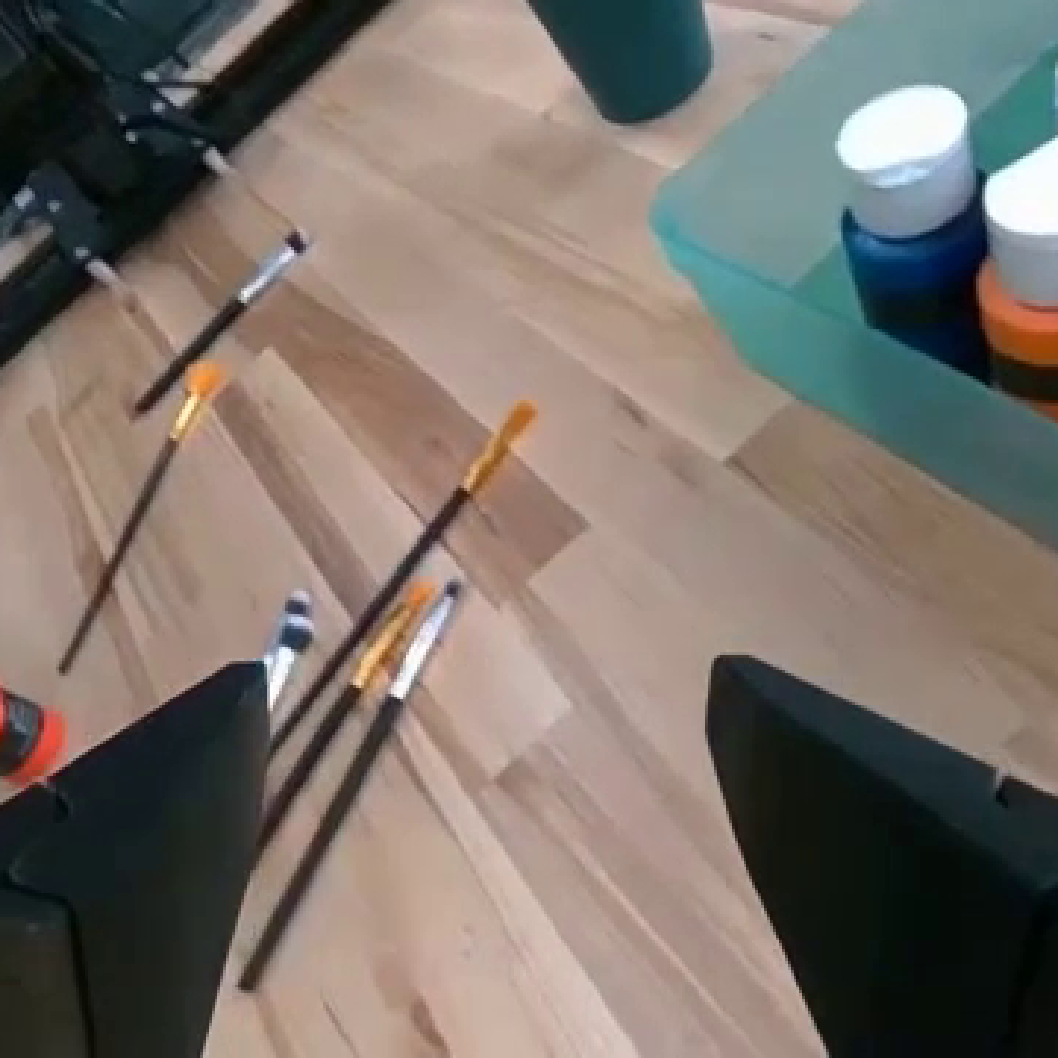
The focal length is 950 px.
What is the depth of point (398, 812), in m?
0.305
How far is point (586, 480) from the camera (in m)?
0.338
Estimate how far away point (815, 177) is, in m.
0.314
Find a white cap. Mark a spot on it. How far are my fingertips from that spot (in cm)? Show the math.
Where the fingertips would meet: at (506, 689), depth ≈ 10.9 cm
White cap: at (903, 145), depth ≈ 20.6 cm
Forward = object depth - fingertip depth = 20.6 - 10.9 = 9.7 cm
Right of the fingertips ≈ 9.6 cm
Down from the fingertips ≈ -10.2 cm
Total distance = sqrt(forward^2 + right^2 + down^2) = sqrt(9.7^2 + 9.6^2 + (-10.2)^2) = 17.0 cm
